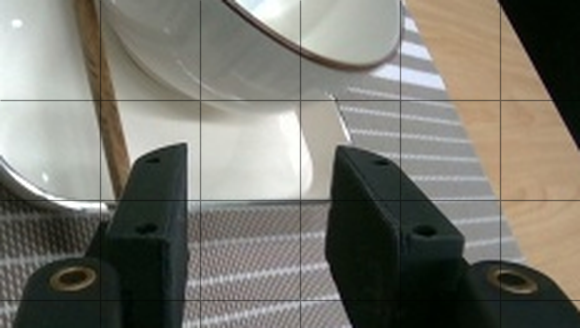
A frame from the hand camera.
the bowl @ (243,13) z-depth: 139 mm
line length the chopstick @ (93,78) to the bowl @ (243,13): 49 mm
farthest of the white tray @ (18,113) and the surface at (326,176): the surface at (326,176)
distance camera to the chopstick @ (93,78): 153 mm
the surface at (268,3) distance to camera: 201 mm
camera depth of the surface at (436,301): 79 mm
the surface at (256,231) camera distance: 201 mm
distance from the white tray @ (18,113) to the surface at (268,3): 97 mm
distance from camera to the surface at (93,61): 155 mm
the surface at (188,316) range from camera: 165 mm
